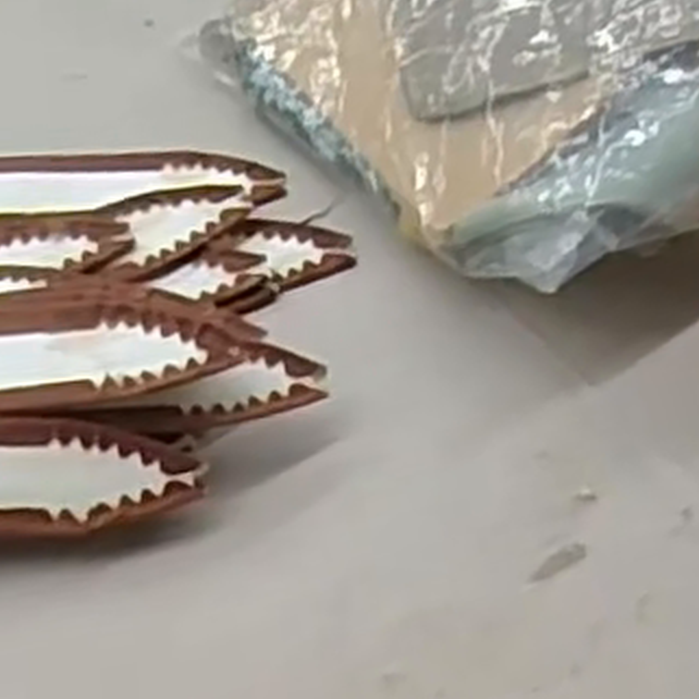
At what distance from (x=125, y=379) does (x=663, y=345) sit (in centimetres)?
18.1

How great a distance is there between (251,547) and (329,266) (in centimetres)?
11.5

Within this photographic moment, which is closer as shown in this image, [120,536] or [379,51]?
[120,536]

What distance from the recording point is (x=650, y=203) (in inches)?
17.00

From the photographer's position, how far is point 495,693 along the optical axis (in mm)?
370

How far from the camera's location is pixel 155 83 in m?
0.540

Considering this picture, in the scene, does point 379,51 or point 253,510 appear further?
point 379,51

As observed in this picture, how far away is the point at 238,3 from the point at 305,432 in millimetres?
214

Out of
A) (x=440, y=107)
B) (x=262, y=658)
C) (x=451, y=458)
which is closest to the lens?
(x=262, y=658)

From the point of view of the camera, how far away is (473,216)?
0.448 metres

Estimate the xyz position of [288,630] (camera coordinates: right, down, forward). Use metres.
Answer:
(-0.018, 0.082, 0.390)

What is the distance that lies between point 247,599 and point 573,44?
0.753 ft

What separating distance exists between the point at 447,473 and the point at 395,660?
0.065 metres

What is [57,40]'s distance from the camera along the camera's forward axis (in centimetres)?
56.2

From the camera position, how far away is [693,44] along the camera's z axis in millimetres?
464

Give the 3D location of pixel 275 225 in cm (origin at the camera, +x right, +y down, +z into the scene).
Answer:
(-2.7, -4.5, 48.5)

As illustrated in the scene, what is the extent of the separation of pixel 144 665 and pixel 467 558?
0.323ft

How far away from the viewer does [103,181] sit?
506 millimetres

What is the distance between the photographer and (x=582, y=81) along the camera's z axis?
465mm

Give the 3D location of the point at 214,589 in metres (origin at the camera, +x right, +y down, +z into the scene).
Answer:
(-0.040, 0.071, 0.400)

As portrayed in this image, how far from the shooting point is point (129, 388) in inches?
15.84

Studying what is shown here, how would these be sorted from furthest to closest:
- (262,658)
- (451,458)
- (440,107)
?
(440,107)
(451,458)
(262,658)

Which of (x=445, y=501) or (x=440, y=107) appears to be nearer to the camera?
(x=445, y=501)
